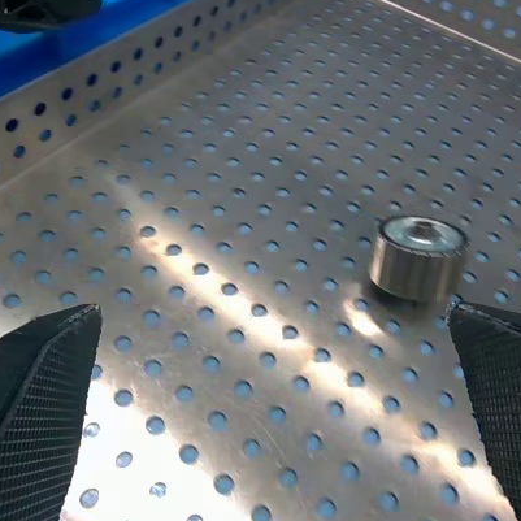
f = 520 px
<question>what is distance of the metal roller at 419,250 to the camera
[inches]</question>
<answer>It's about 8.2in away.</answer>
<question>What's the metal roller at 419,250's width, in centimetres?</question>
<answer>Something like 3.5cm.</answer>
